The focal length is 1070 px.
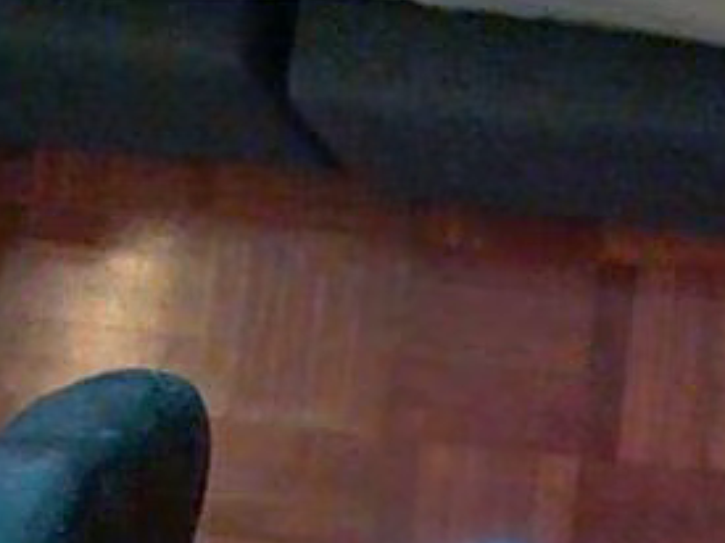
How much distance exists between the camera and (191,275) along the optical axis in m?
0.740

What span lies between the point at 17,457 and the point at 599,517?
63.6 cm

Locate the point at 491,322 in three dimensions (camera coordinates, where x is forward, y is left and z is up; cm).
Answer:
(69.8, -8.6, -3.4)

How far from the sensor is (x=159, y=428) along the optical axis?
0.299 ft

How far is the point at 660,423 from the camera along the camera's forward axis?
67.0cm

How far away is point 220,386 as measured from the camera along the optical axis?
2.387 feet

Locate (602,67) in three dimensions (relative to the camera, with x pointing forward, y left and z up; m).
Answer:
(0.451, -0.103, 0.088)

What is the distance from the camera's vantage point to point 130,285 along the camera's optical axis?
74.8 centimetres

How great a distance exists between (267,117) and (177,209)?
7.52 inches

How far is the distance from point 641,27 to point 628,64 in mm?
45

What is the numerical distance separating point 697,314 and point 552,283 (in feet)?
0.321

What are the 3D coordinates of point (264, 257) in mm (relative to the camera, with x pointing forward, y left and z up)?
(732, 64, 9)

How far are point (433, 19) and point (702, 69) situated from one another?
0.390 ft

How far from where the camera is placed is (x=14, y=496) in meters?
0.072

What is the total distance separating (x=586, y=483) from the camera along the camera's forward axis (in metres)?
0.673

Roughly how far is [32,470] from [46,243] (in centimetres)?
71.3

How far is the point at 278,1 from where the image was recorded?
0.503m

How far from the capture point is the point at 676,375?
0.671 meters
